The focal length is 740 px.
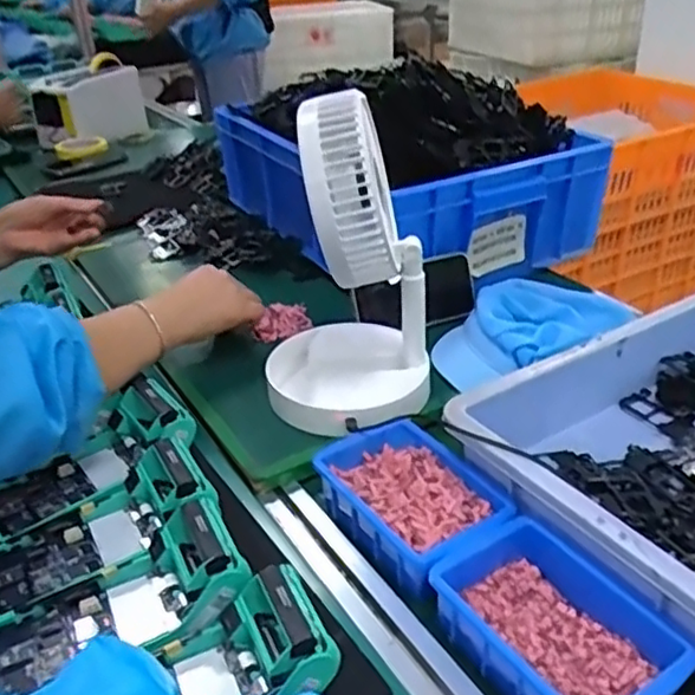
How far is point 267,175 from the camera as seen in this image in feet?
3.38

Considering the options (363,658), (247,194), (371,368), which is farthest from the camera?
(247,194)

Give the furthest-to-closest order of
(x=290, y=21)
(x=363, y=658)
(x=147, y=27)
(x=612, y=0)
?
1. (x=290, y=21)
2. (x=147, y=27)
3. (x=612, y=0)
4. (x=363, y=658)

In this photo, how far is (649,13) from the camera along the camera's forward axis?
1414mm

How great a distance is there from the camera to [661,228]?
4.346ft

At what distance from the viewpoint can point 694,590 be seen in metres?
0.43

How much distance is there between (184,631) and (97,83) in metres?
1.12

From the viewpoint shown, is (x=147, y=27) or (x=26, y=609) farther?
(x=147, y=27)

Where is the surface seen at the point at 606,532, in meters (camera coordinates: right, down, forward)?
(0.165, 0.118, 0.470)

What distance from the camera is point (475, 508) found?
0.56m

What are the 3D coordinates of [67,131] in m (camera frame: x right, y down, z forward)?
(-0.480, -0.370, 1.269)

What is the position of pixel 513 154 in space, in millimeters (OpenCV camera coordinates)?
(198, -230, 881)

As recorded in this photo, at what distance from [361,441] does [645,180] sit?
34.00 inches

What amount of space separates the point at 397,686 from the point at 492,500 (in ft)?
0.50

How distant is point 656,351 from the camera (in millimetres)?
705

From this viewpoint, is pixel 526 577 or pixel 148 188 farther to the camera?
pixel 148 188

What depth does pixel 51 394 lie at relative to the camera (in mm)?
545

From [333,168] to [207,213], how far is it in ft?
1.95

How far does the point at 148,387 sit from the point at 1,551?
0.559 feet

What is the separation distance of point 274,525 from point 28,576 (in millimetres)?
185

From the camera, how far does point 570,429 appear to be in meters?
0.68

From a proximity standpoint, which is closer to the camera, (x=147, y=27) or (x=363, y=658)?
(x=363, y=658)

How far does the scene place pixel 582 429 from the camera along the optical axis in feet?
2.22
